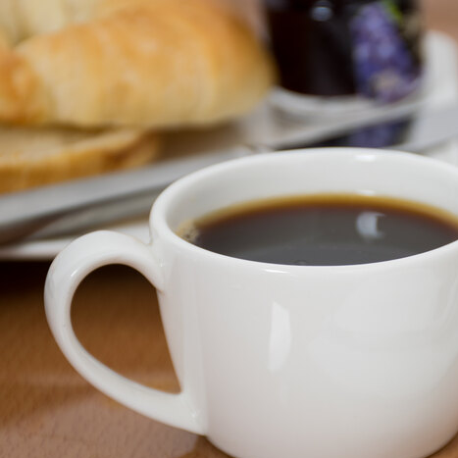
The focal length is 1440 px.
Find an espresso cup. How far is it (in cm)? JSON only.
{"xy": [308, 321], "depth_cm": 30.6}
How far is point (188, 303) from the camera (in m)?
0.319
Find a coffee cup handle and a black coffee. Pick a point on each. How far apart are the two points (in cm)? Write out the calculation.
Coffee cup handle: at (78, 354), depth ≈ 32.5 cm
Black coffee: at (324, 229), depth ≈ 34.9 cm
Offset in the image plane ≈ 6.3 cm
Depth offset = 34.9 − 32.5 = 2.4 cm
Distance = √(offset in the image plane² + depth offset²) = √(6.3² + 2.4²) = 6.7 cm
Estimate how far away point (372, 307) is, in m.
0.305
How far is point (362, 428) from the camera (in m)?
0.320
